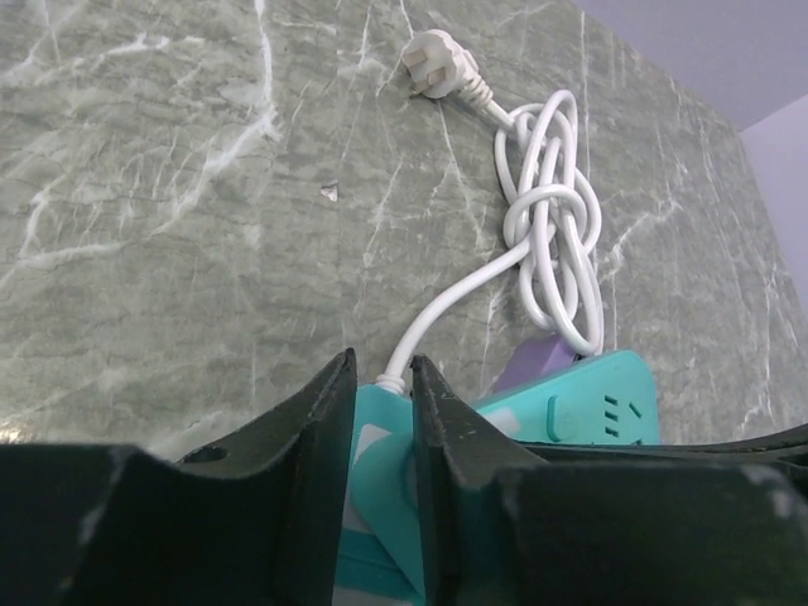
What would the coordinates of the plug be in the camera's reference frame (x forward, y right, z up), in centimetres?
(27.9, 2.3, 13.5)

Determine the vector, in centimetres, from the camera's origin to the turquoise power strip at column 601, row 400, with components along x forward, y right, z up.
(18.7, 7.6, -3.6)

